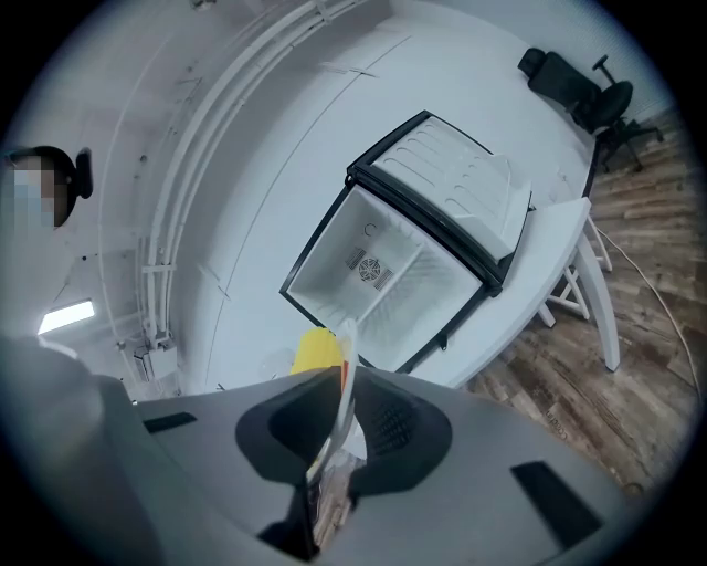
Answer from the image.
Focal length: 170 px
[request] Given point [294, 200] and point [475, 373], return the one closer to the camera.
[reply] point [475, 373]
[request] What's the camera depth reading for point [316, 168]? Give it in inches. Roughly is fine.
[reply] 43 inches
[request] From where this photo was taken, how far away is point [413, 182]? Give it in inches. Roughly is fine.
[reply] 13 inches
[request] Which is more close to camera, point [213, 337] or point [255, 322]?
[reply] point [255, 322]
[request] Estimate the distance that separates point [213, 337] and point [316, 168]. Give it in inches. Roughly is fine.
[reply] 86 inches
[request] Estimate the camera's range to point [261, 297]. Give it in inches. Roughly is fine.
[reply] 54 inches
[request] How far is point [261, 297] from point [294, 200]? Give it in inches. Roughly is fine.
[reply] 34 inches
